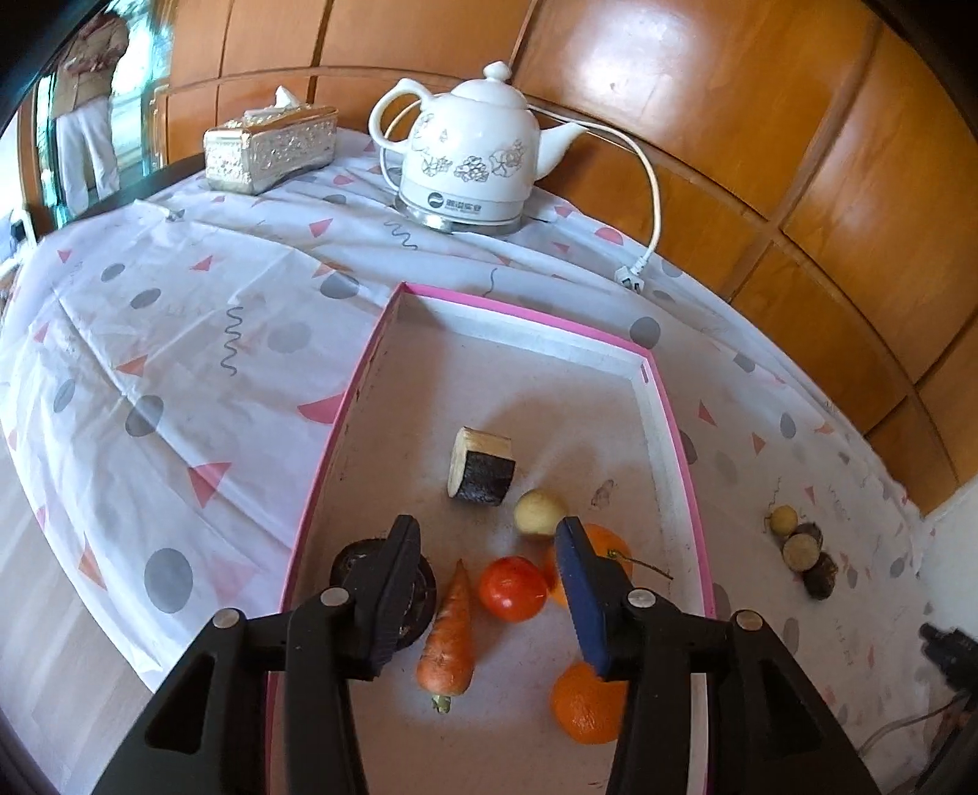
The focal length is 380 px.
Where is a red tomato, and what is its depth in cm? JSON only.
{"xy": [511, 588], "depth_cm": 14.0}
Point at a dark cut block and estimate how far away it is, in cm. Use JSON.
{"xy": [482, 468], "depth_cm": 15.8}
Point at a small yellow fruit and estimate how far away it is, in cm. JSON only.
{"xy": [538, 512], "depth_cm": 16.3}
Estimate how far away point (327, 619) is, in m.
0.06
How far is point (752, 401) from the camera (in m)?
0.33
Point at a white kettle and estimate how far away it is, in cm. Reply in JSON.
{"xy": [467, 174], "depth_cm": 30.6}
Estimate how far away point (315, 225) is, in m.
0.30
